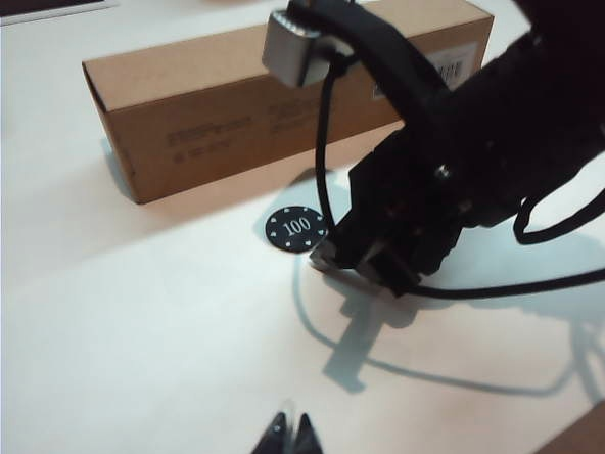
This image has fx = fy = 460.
Which way should the camera pan to push the box @ (194, 111) further from the centre of the view, left or right?
Right.
Moving the box @ (194, 111) the greatest distance sideways to touch a side border, which border, left or right, would it touch?
Right.
